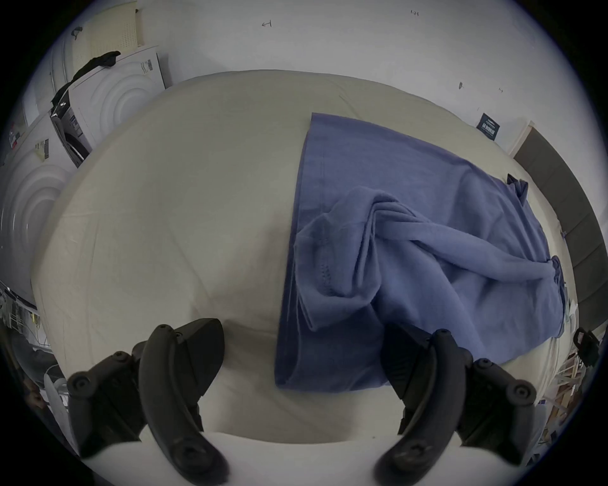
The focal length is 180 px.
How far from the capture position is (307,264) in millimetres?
97

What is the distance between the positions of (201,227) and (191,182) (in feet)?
0.21

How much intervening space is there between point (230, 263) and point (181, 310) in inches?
1.91

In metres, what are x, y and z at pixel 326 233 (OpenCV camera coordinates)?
(0.012, -0.006, 0.102)

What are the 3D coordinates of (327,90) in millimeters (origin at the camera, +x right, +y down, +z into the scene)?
(55, -363, 321)

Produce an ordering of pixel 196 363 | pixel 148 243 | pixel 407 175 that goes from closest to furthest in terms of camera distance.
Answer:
pixel 196 363
pixel 148 243
pixel 407 175

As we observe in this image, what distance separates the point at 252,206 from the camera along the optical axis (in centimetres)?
13.9

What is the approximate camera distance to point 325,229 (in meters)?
0.10

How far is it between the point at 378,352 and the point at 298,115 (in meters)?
0.30

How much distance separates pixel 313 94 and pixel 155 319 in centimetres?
43.6

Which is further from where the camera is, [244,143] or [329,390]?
[244,143]

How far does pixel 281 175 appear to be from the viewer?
157 mm

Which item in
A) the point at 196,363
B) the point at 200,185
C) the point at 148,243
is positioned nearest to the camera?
the point at 196,363

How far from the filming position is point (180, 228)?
12.6 cm

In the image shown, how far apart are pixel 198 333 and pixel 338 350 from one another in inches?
2.99

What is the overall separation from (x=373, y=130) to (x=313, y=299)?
0.802ft

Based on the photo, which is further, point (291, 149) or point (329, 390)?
point (291, 149)

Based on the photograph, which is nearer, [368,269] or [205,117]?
[368,269]

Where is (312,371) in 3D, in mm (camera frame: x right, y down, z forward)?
(5, 73, 86)

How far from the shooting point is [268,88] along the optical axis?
31.5 centimetres

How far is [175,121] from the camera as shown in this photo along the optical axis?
236 millimetres

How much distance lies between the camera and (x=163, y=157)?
17.6cm

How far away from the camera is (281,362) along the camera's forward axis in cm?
8.9
